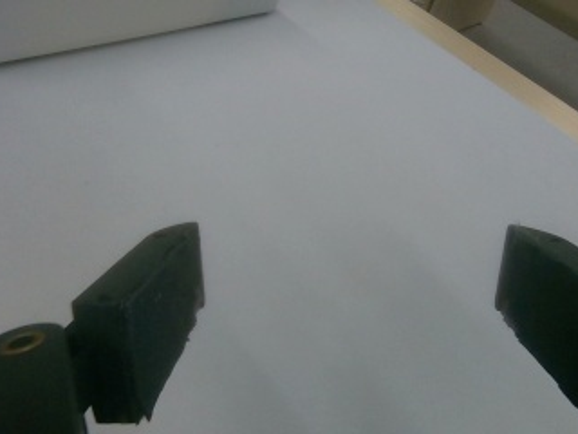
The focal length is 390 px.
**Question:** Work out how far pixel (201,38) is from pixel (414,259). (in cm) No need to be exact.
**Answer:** 25 cm

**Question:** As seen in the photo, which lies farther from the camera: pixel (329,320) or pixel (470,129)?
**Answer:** pixel (470,129)

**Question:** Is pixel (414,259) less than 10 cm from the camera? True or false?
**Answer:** false

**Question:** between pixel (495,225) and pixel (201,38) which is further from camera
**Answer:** pixel (201,38)

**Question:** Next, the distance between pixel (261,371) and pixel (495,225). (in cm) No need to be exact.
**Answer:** 18 cm

